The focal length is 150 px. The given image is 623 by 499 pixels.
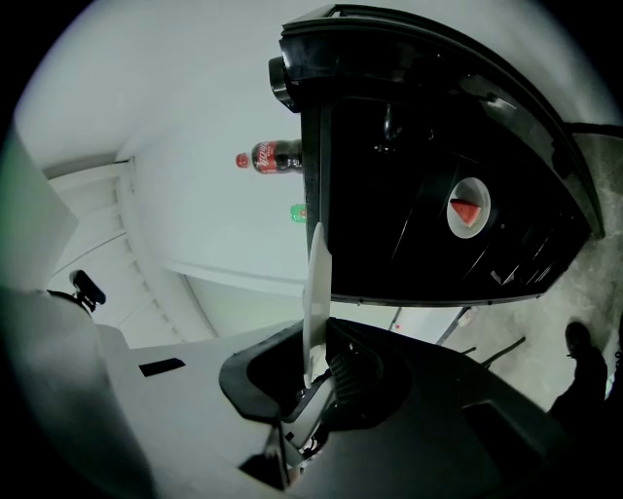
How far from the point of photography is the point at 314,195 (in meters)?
0.172

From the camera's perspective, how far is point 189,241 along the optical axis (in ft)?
2.584

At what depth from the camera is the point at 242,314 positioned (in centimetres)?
124.0

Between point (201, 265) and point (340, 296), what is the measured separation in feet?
3.340

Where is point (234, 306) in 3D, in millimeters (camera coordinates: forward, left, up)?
(1218, 778, -536)

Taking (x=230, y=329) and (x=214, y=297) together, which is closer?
(x=214, y=297)

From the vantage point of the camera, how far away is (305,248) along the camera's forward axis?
2.207 ft

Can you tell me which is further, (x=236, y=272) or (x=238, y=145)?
(x=236, y=272)

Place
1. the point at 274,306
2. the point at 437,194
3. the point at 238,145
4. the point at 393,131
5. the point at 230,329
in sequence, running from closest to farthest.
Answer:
the point at 393,131 < the point at 437,194 < the point at 238,145 < the point at 274,306 < the point at 230,329

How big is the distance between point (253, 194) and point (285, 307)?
83.4 centimetres

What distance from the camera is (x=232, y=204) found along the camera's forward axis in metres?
0.628

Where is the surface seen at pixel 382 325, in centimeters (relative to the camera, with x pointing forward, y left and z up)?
(101.6, -50.2, -58.9)

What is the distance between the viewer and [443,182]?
319mm

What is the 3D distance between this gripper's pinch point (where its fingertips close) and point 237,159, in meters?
0.305

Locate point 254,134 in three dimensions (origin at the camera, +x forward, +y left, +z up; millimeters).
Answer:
(474, 251, 456)

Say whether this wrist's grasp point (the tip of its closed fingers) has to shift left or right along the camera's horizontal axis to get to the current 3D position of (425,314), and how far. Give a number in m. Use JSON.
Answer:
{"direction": "right", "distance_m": 0.687}

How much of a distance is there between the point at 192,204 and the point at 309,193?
86.9 cm

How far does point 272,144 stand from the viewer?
21.3 centimetres

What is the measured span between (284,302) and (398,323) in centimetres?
93.9

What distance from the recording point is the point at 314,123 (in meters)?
0.122

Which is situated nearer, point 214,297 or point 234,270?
point 234,270

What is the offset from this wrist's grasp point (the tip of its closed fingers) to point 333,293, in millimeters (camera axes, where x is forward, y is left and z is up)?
(195, -41, -41)

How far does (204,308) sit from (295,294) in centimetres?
140.1

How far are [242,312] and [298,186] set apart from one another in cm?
123.8

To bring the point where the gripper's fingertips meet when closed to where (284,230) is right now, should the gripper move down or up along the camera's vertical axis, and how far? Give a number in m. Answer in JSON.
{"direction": "up", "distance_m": 0.137}

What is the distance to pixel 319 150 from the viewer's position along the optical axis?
0.457 ft

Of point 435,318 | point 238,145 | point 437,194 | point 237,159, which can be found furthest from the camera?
point 435,318
